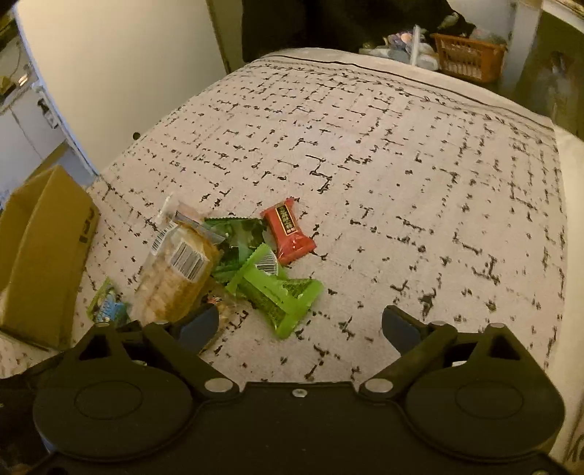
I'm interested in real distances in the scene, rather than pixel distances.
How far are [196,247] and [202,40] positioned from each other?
1.455 metres

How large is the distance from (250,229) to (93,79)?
3.993 feet

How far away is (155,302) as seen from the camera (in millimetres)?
152

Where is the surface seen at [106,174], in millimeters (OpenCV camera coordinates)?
(-289, -98, 322)

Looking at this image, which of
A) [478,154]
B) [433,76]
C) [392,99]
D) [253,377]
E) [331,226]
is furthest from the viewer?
[433,76]

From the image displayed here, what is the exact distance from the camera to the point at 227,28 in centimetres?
104.2

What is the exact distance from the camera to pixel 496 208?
7.41 inches

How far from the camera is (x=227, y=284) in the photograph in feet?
0.603

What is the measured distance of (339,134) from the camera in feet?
0.914

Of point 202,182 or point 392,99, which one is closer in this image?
point 202,182

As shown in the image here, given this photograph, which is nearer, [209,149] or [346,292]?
[346,292]

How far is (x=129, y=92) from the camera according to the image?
36.90 inches

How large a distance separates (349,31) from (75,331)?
60.1 cm

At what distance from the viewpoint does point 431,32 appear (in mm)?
422

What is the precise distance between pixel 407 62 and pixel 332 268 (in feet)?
1.498

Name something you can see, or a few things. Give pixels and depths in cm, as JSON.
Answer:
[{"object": "bright green wrapper", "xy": [277, 292], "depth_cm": 16.9}, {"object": "table", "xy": [402, 154], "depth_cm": 24.8}, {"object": "red candy packet", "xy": [290, 234], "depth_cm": 20.1}]

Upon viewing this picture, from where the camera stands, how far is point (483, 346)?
2.53 inches

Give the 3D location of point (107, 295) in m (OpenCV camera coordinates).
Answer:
(-0.176, 0.050, 0.200)
